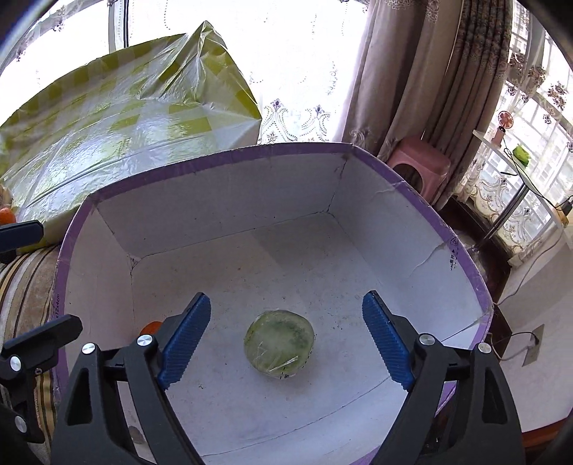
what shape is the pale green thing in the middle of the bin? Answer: It looks round.
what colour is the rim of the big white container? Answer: The rim is purple.
Need the closer of the box at (452, 250) and the spot at (220, 277) to the camera. Answer: box at (452, 250)
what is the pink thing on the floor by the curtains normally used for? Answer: sitting on
please estimate depth for the spot at (219, 63)
In inches, please. Answer: 9.6
6.3 in — is the spot at (214, 310) closer than that to the camera? Answer yes or no. Answer: no
